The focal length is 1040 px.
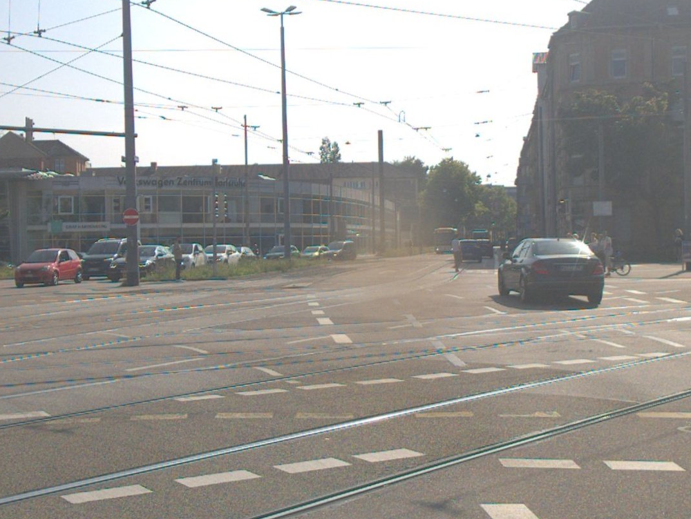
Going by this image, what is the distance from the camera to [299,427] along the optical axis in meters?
8.33

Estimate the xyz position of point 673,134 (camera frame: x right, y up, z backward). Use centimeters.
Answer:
(2283, 834, -7404)

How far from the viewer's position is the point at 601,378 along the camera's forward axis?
11.1 meters

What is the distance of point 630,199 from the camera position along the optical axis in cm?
7443

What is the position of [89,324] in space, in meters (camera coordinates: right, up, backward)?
(-5.08, -1.23, -20.47)

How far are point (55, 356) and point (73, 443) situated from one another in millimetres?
6770

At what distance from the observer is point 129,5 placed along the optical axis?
37.8 metres

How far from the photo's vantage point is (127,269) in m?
43.4

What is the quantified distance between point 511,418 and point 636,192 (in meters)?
68.6

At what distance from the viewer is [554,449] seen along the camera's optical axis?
24.4 feet

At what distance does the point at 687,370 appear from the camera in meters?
11.6

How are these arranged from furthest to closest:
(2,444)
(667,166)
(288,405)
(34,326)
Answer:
(667,166), (34,326), (288,405), (2,444)

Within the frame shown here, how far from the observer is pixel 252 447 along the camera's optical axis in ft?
25.1

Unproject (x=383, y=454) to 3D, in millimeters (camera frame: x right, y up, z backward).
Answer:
(257, -1279, -7252)

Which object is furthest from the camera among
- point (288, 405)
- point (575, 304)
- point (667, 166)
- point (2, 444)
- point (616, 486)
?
point (667, 166)

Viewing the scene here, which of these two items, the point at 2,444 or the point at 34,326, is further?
the point at 34,326

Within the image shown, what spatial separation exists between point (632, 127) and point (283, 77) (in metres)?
20.8

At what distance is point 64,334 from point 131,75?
2158 centimetres

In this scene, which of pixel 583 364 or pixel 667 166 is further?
pixel 667 166

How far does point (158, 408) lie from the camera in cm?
940

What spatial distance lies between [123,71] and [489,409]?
102 feet

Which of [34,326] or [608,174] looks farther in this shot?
[608,174]

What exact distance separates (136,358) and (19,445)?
20.0ft
